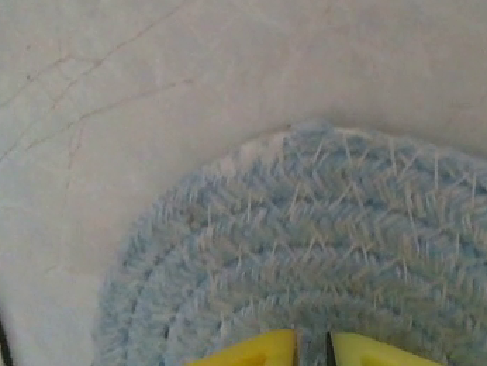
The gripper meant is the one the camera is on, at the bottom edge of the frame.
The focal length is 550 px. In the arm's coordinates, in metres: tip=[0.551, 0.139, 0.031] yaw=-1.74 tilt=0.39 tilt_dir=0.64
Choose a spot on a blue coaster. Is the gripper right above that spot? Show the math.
Blue coaster: pixel (425, 232)
Spot straight below the gripper: (320, 345)
Error right in the image ≈ 0.018 m
Error up in the image ≈ 0.022 m
Image right, in the arm's axes = (cos(yaw), sin(yaw)) = (cos(-1.74), sin(-1.74)) = (-0.168, -0.986)
Image up, in the arm's axes = (-sin(yaw), cos(yaw)) = (0.986, -0.168)
Move = error right × image right + error up × image up = 0.018 × (-0.168, -0.986) + 0.022 × (0.986, -0.168) = (0.019, -0.021) m
Target = tip + move = (0.551, 0.139) + (0.019, -0.021) = (0.570, 0.118) m
Distance to move = √(0.019² + (-0.021)²) = 0.028 m
Lined up (within 0.02 m)? 0.028 ≥ 0.02, so no
